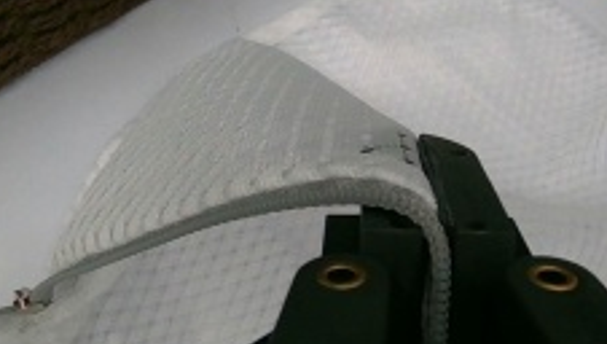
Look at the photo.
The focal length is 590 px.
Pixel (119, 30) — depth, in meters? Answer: 0.268 m.
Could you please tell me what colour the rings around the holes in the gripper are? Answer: The rings are a brassy gold colour.
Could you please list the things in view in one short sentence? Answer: There is a dark gripper, a ribbed white fabric item with a grey edge, white material with a grid pattern, and something brown in the top left corner.
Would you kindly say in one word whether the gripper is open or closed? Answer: Closed
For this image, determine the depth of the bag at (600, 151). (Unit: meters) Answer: 0.258 m.
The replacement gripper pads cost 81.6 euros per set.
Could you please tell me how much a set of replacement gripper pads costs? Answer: 81.6 euros
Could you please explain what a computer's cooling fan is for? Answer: It moves air through the computer to keep its parts from overheating.
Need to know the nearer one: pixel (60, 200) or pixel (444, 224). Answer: Pixel (444, 224).
